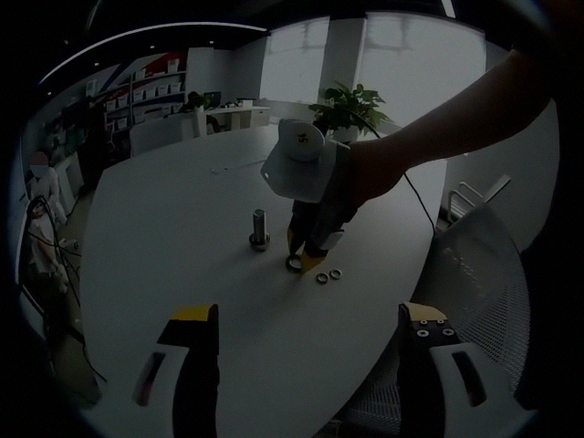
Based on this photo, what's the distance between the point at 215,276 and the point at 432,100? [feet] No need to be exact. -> The distance is about 9 feet.
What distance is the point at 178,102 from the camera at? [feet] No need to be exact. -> That's 11 feet.
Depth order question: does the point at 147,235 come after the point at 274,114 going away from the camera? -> No
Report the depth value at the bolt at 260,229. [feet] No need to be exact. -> Looks like 1 foot.
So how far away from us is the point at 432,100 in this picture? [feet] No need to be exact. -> Estimated at 6 feet.
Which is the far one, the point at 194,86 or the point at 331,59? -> The point at 194,86 is further away.
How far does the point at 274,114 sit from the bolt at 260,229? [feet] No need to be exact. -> Around 13 feet.
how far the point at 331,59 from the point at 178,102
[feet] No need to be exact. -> Roughly 12 feet.
